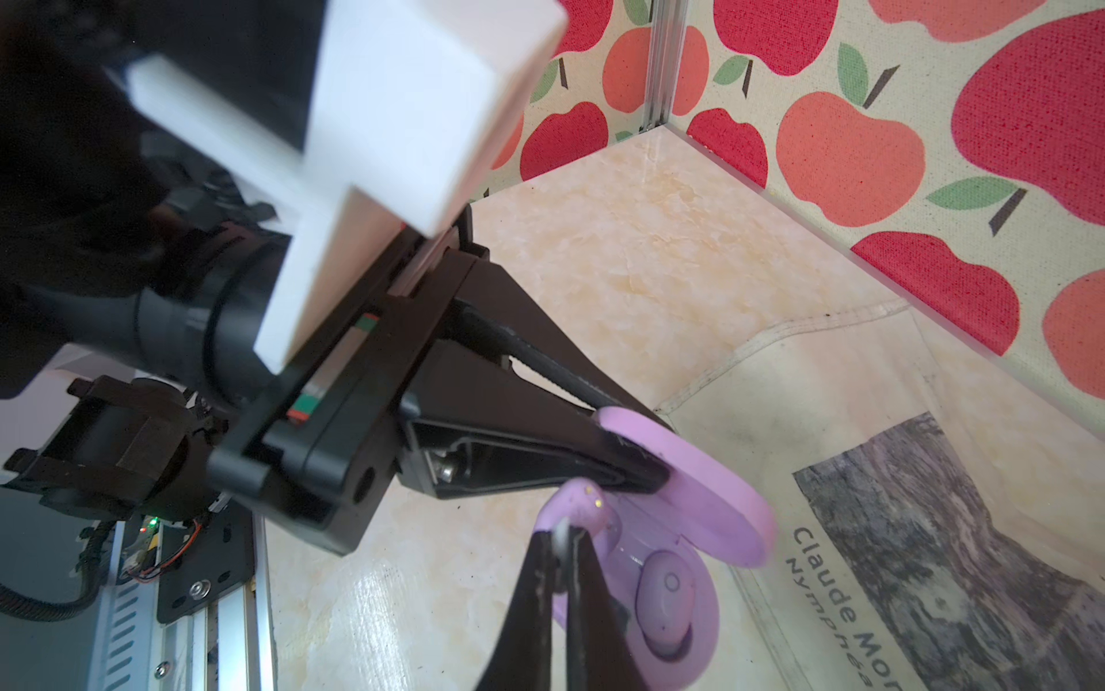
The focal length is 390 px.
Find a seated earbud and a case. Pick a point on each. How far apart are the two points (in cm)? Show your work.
Seated earbud: pixel (665, 590), depth ~ 10.6 cm
Case: pixel (705, 633), depth ~ 10.5 cm
Gap in the image plane ~ 1.5 cm
Depth gap = 10.6 - 10.5 = 0.1 cm
Distance = sqrt(gap in the image plane**2 + depth gap**2) = sqrt(1.5**2 + 0.1**2) = 1.5 cm
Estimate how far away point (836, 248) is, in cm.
54.4
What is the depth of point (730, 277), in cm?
49.4
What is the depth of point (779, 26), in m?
0.507
